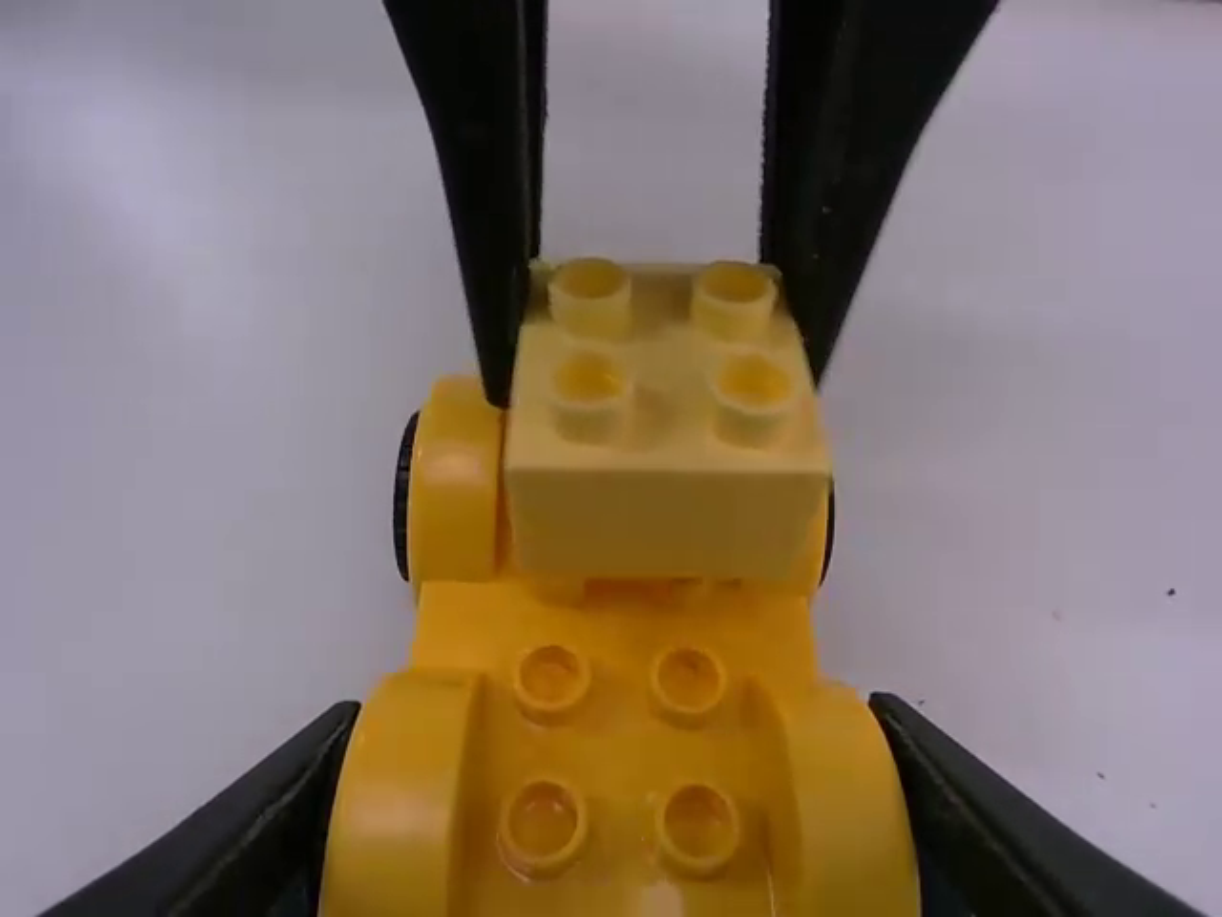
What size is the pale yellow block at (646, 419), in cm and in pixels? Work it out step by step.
True size: about 3.3 cm
Endpoints: (509, 417), (822, 422)
Apparent size = sqrt((822 - 509)^2 + (422 - 417)^2) = 313 px
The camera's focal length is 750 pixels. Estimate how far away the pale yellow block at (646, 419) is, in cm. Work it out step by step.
Depth = focal length * true size / apparent size = 750 * 3.3 / 313 = 7.9 cm
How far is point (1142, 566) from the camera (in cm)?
13.0
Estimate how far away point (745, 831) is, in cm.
7.9
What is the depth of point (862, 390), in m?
0.153
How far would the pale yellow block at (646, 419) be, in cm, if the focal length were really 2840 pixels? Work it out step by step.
Depth = focal length * true size / apparent size = 2840 * 3.3 / 313 = 29.9 cm
